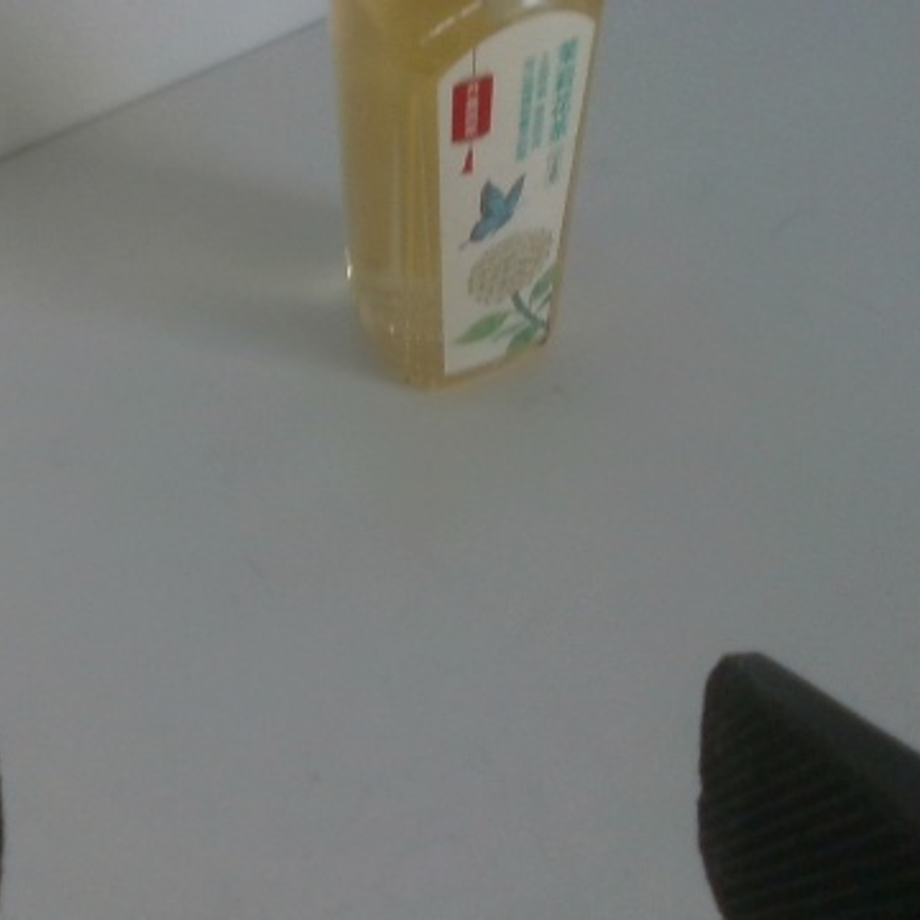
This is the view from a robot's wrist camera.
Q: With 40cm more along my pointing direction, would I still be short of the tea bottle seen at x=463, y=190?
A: no
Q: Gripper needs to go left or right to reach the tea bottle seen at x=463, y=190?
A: Confirmed: right.
